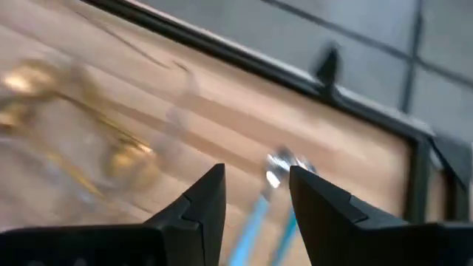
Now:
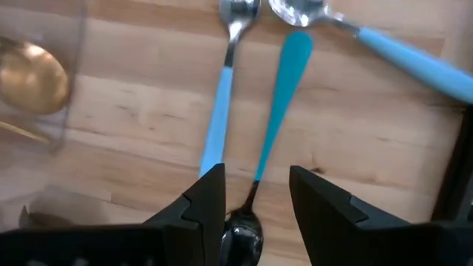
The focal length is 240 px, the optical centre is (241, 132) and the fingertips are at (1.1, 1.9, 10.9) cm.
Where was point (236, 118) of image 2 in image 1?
[264, 231]
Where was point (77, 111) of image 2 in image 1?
[150, 196]
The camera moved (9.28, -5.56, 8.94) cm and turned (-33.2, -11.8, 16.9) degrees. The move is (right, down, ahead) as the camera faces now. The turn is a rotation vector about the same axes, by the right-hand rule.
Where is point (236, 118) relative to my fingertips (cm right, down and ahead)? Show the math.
Same point in image 1: (264, 231)
Lens distortion: small
Corrected for the turn = (264, 231) rotated by (33.2, 11.8, -16.9) degrees = (321, 70)
Parallax in x = 321 - 236 = 85 px
Pixels from centre = 321 - 241 = 80 px
Depth = (focal length · move right - pixels from centre · move ahead) / parallax = (240 · 9.28 - 80 · 8.94) / 85 = (2227.2 - 715.2) / 85 = 1512 / 85 = 17.8 cm
Right of the camera = (x - centre x) · depth / focal length = (236 - 241) · 17.8 / 240 = -0.4 cm
Down from the camera = (y - centre y) · depth / focal length = (118 - 132) · 17.8 / 240 = -1.0 cm
From the fingertips = (right, down, depth) - fingertips = (-0.4, -1.0, 17.8) - (1.1, 1.9, 10.9) = (-1.5, -2.9, 6.9) cm
Is that point where the fingertips would close? no
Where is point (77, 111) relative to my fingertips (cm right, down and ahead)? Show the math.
Same point in image 1: (150, 196)
Lens distortion: small
Corrected for the turn = (150, 196) rotated by (33.2, 11.8, -16.9) degrees = (205, 71)
Parallax in x = 205 - 77 = 128 px
Pixels from centre = 205 - 241 = -36 px
Depth = (focal length · move right - pixels from centre · move ahead) / parallax = (240 · 9.28 - (-36) · 8.94) / 128 = (2227.2 - (-321.84)) / 128 = 2549.04 / 128 = 19.9 cm
Right of the camera = (x - centre x) · depth / focal length = (77 - 241) · 19.9 / 240 = -13.6 cm
Down from the camera = (y - centre y) · depth / focal length = (111 - 132) · 19.9 / 240 = -1.7 cm
From the fingertips = (right, down, depth) - fingertips = (-13.6, -1.7, 19.9) - (1.1, 1.9, 10.9) = (-14.7, -3.6, 9.0) cm
Is that point where the fingertips would close? no
